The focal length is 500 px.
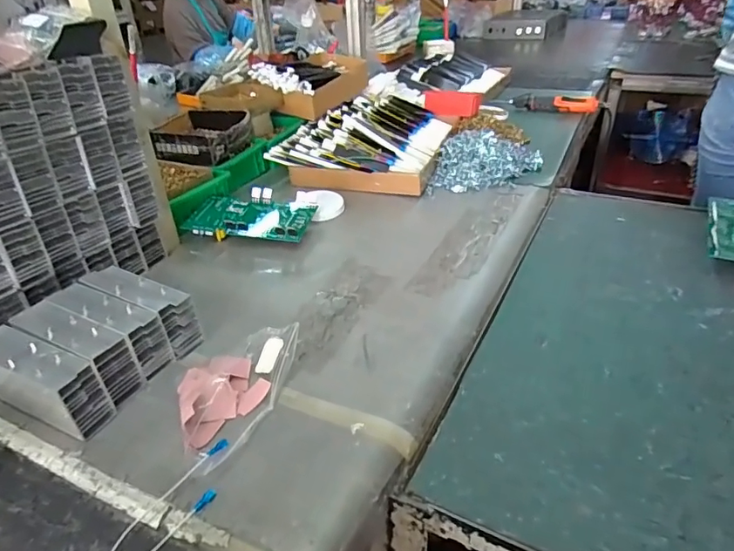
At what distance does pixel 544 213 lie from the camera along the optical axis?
987mm

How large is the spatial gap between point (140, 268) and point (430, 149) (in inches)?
28.30

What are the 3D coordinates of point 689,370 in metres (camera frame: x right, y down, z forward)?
(0.394, 0.116, 0.613)

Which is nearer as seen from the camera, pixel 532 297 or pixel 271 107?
pixel 532 297

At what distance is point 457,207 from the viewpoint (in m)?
1.035

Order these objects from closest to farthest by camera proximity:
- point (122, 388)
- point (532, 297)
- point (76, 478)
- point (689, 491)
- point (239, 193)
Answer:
1. point (689, 491)
2. point (76, 478)
3. point (122, 388)
4. point (532, 297)
5. point (239, 193)

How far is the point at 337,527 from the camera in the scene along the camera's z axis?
453 mm

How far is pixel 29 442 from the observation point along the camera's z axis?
56.8 centimetres

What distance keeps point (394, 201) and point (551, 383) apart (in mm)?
581

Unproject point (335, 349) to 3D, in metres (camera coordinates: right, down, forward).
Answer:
(-0.042, 0.097, 0.664)

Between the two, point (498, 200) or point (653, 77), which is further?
point (653, 77)

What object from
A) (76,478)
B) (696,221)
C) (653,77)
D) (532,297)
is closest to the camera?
(76,478)

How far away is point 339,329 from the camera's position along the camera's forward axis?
0.697 metres

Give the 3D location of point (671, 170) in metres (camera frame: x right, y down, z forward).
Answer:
(1.379, -0.475, 2.274)

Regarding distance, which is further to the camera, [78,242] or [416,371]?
[78,242]

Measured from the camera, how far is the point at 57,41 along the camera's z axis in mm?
674

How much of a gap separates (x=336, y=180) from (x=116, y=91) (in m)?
0.479

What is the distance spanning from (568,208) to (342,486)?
756mm

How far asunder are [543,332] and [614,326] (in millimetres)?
100

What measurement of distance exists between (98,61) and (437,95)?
95.7cm

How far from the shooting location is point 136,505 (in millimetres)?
486

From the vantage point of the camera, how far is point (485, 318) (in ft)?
2.313

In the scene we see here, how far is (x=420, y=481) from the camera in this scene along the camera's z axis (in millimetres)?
491
